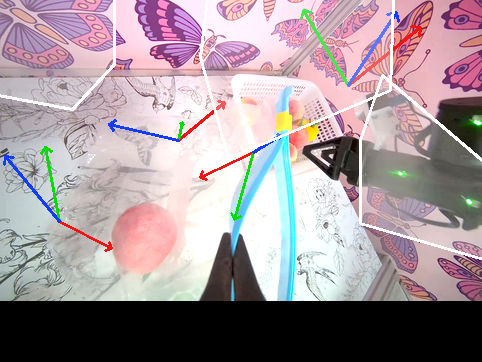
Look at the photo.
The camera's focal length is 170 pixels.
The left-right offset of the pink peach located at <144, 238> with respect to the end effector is 12 cm to the left.
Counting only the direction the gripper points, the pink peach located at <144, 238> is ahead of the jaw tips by 10 cm.
